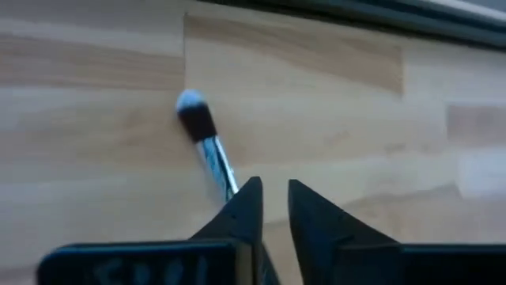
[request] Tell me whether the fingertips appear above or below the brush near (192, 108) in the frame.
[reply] Below.
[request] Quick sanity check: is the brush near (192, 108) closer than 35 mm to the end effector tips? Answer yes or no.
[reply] No.
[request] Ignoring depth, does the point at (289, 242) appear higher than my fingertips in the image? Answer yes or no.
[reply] No.
